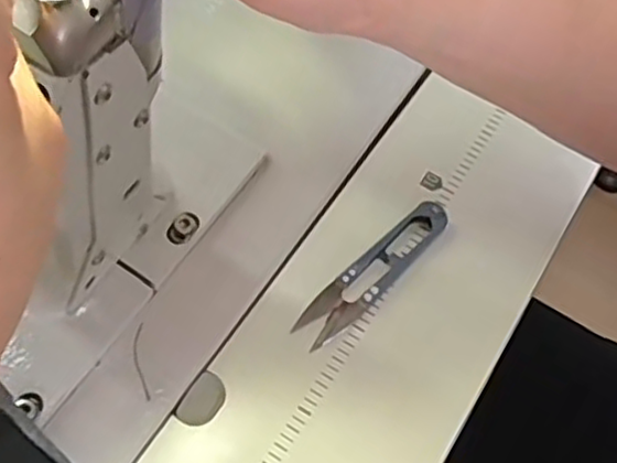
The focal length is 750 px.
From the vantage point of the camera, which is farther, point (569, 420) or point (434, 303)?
point (569, 420)

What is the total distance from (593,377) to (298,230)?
264 millimetres

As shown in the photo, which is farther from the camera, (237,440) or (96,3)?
(237,440)

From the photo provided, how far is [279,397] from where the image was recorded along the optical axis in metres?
0.34

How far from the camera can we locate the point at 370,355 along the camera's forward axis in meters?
0.36

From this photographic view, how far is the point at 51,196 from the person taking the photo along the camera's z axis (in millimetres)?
163

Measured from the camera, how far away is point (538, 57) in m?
0.27

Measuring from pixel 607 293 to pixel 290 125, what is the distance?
103.1cm

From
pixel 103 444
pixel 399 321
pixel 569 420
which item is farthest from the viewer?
pixel 569 420

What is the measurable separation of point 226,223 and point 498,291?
0.483 ft

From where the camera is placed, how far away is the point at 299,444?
33.6cm

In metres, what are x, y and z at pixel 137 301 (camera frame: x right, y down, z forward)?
(-0.081, 0.033, 0.350)

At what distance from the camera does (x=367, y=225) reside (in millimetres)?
395

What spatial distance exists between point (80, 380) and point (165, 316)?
4.8 cm

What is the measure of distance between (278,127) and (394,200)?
75 mm

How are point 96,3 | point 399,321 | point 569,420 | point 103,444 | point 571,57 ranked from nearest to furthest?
point 96,3
point 571,57
point 103,444
point 399,321
point 569,420

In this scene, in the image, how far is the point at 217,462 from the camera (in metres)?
0.33

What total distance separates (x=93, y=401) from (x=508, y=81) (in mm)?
221

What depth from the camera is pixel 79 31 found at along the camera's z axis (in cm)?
21.3

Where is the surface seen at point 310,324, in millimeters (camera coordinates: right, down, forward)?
(1, 45, 364)

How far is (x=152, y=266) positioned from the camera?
356 millimetres

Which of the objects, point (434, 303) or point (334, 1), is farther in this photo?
point (434, 303)

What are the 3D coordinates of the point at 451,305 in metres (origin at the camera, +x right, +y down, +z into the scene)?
(0.073, 0.038, 0.382)
